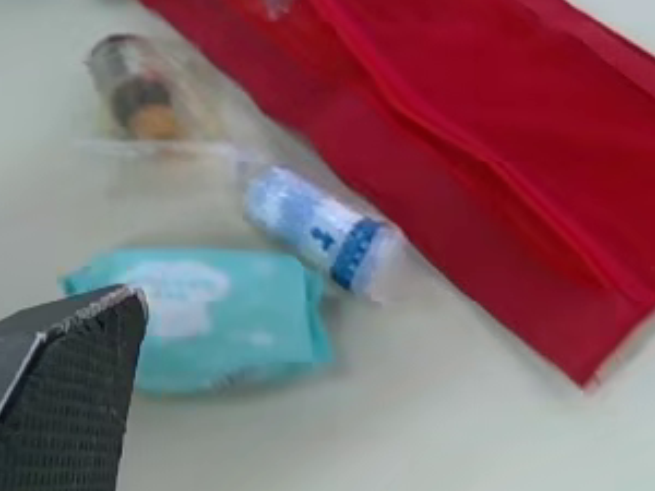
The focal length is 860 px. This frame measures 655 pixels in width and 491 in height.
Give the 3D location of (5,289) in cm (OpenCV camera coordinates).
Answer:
(-12.7, 1.7, 33.7)

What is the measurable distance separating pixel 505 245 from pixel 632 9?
0.179 meters

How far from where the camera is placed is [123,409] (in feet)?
0.311

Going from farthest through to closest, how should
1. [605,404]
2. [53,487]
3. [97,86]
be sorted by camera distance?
[97,86]
[605,404]
[53,487]

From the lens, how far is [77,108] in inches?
15.59

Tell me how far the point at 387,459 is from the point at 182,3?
257mm

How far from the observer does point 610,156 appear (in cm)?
37.8

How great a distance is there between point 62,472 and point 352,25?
36.4 centimetres

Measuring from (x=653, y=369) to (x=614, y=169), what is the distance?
0.315 ft

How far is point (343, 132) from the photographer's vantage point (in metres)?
0.385

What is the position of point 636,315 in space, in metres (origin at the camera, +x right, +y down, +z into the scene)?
(0.124, 0.028, 0.336)

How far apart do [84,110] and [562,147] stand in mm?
219

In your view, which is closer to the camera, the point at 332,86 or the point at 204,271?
the point at 204,271

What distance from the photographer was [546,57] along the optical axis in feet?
1.350

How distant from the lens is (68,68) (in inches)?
16.14

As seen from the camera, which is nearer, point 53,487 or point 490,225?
point 53,487

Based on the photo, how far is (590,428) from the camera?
12.19 inches

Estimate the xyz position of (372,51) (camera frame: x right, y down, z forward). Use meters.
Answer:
(0.022, -0.093, 0.407)

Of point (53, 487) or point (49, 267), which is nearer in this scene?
point (53, 487)

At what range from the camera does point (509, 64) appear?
0.408 metres

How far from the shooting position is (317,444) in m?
0.304

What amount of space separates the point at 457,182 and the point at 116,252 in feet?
0.479

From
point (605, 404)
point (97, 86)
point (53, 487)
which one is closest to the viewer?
point (53, 487)
